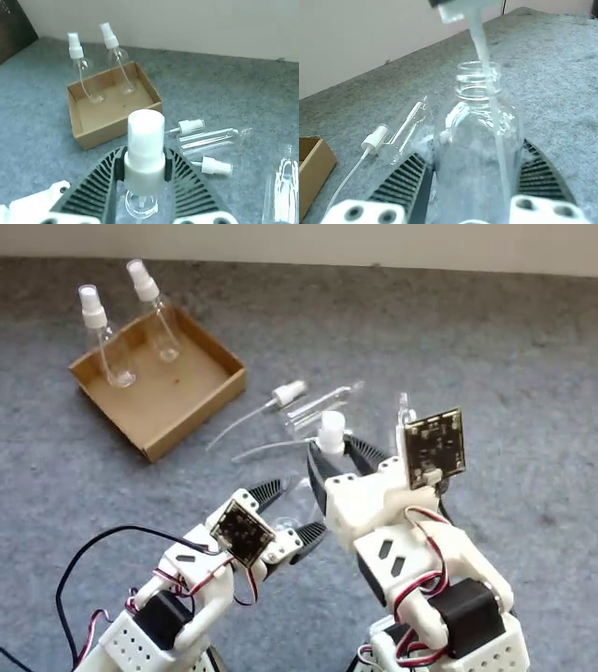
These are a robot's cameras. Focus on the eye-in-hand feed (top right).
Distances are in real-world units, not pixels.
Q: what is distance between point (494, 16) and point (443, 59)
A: About 28.3 cm
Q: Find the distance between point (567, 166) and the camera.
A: About 22.6 cm
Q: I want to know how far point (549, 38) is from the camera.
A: About 47.5 cm
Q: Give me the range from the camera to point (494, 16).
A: About 63.1 cm
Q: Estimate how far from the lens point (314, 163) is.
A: About 23.1 cm
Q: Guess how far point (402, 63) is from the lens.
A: About 46.9 cm
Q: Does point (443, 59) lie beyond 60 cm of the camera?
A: No
